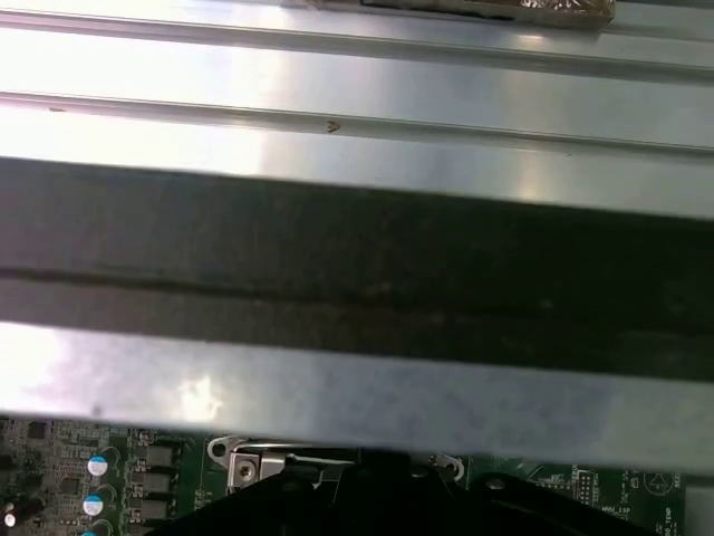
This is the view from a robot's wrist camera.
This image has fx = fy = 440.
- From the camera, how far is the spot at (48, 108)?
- Approximately 0.210 metres.
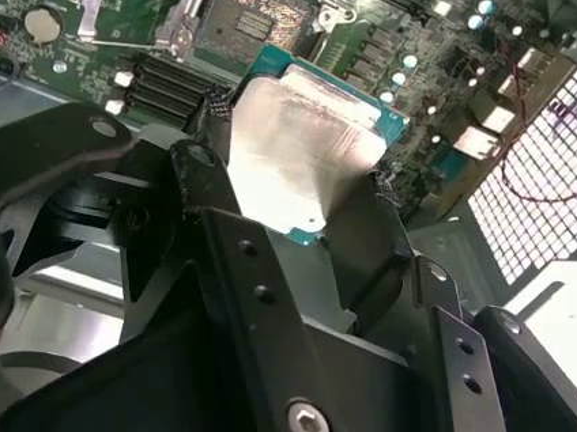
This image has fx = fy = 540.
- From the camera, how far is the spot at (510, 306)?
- Approximately 0.267 metres.
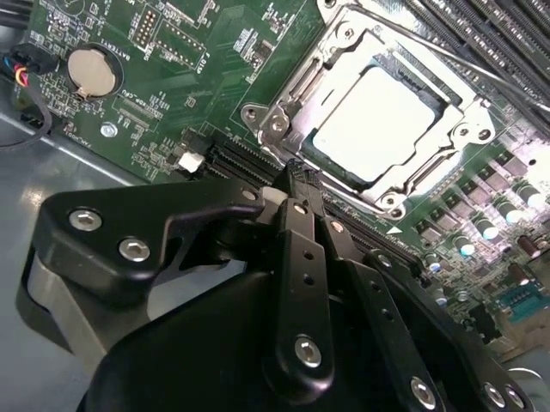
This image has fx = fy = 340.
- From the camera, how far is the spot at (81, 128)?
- Approximately 0.164 metres.
